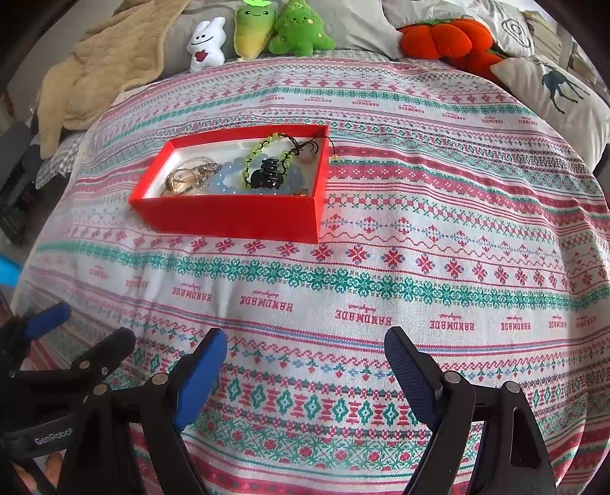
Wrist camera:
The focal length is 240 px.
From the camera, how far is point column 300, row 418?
129 mm

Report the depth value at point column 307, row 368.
149 mm

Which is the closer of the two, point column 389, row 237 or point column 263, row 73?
Point column 389, row 237

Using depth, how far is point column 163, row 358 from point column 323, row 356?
128 mm

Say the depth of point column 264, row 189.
173 mm

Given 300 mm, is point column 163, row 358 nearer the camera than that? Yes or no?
Yes

